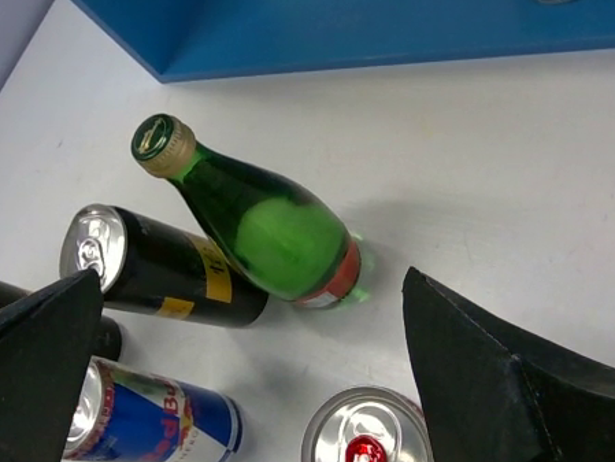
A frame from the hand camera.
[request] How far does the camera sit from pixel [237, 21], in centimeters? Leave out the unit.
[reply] 53.5
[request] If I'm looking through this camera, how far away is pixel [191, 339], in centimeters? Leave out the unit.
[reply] 41.8
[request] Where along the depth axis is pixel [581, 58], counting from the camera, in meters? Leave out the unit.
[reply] 0.364
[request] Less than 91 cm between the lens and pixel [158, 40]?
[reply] yes
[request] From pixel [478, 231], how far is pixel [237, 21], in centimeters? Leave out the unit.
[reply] 33.4
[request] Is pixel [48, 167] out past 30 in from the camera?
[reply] no
